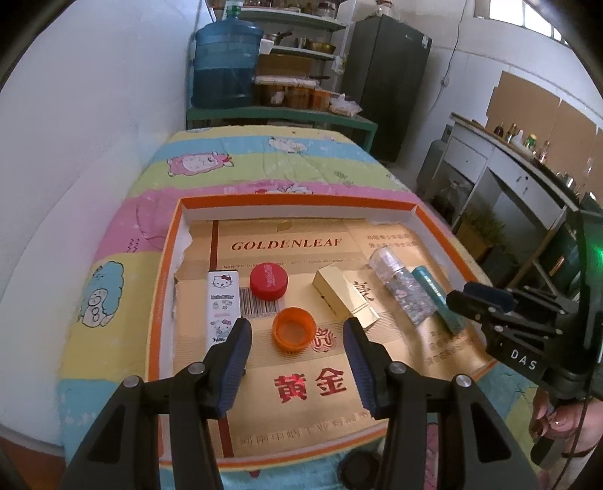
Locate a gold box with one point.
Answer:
[345,299]

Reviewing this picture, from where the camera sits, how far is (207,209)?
0.737ft

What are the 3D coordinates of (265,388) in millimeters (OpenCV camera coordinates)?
(-21, 81, 134)

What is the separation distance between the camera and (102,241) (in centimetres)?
19.7

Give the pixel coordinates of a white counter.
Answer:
[508, 166]

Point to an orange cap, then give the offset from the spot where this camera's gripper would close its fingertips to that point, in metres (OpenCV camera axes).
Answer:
(294, 329), offset (-0.003, 0.013, 0.029)

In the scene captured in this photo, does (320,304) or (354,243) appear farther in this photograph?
(354,243)

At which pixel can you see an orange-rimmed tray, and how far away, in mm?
(162,301), 141 mm

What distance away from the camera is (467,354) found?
0.550 ft

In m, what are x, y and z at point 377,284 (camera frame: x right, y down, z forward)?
(0.074, 0.020, 0.208)

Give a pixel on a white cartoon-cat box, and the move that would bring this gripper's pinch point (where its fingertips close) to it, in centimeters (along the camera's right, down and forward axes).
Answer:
(223, 299), offset (-5.3, -0.9, 2.7)

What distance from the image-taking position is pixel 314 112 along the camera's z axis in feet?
2.668

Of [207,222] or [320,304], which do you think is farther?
[207,222]

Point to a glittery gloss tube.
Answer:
(401, 288)

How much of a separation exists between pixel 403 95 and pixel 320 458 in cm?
233.7

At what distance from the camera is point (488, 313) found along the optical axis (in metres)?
0.124

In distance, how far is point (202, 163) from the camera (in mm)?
349

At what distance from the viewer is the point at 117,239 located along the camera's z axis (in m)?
0.201

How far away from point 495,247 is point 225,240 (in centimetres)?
131.5

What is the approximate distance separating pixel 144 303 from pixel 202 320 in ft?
0.192

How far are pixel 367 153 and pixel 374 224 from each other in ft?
1.120

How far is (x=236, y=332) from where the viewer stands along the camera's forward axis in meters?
0.103
